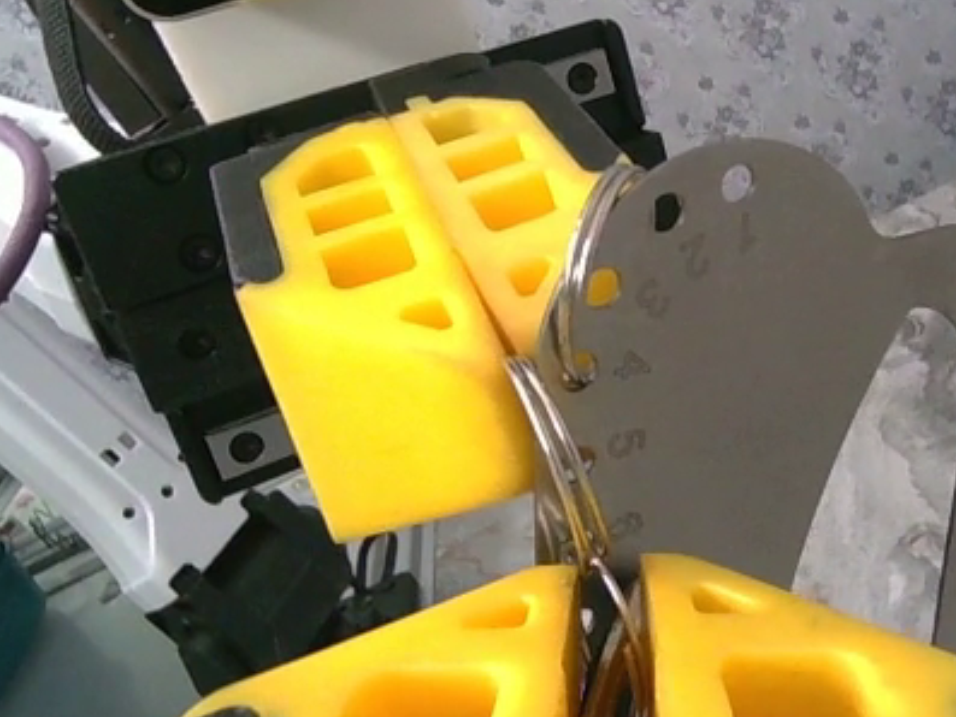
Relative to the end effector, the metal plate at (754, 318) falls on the right.
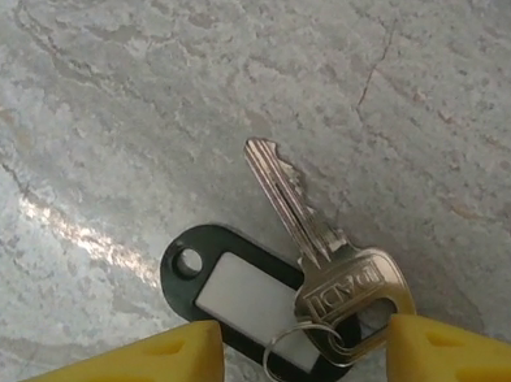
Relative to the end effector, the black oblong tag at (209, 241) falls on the left.
